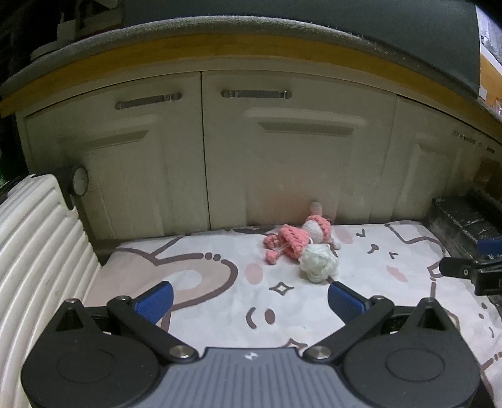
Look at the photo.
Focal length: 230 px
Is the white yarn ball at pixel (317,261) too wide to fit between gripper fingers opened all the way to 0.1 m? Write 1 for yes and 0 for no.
0
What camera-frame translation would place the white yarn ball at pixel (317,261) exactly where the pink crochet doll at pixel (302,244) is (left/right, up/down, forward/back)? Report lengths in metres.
left 0.014; up 0.022; forward 0.043
